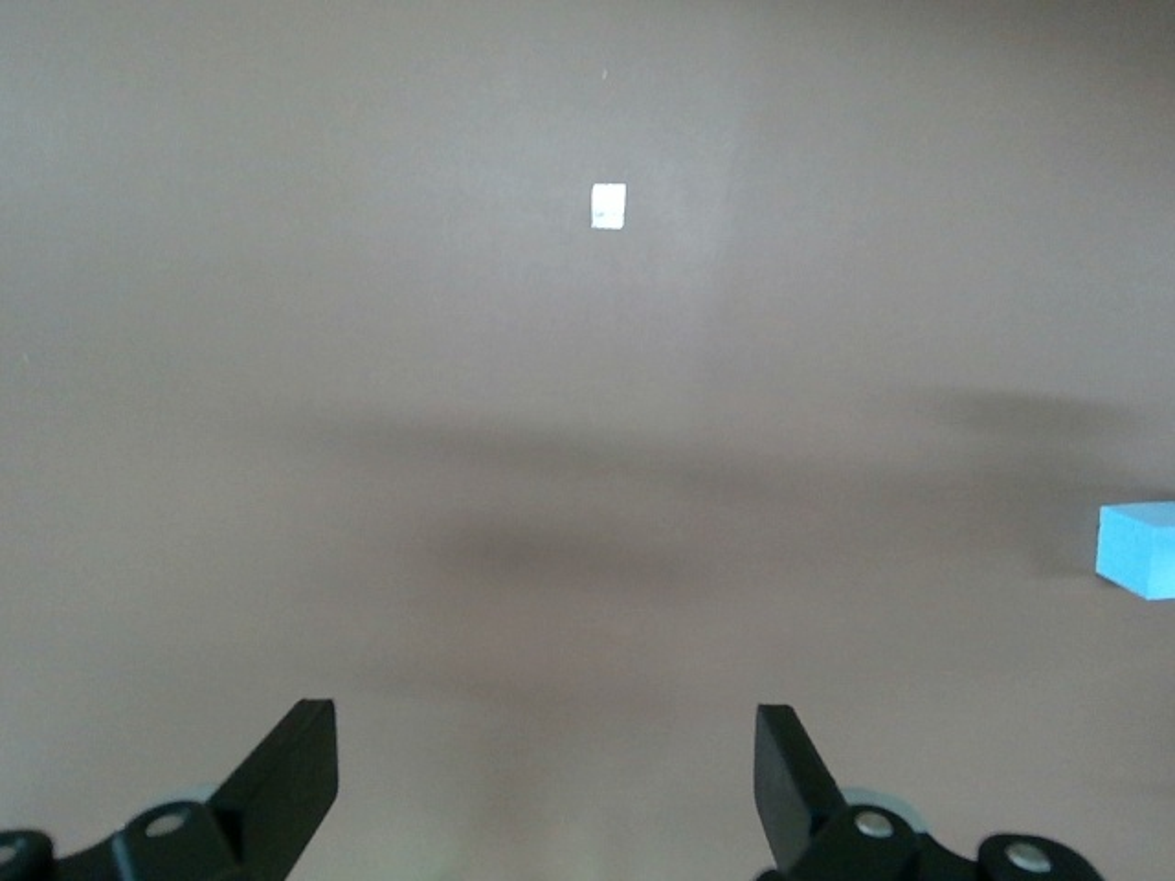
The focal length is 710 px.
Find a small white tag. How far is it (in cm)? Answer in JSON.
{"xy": [610, 208], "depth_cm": 53.6}
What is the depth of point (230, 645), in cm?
61.6
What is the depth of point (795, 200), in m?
0.535
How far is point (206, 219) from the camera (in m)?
0.538
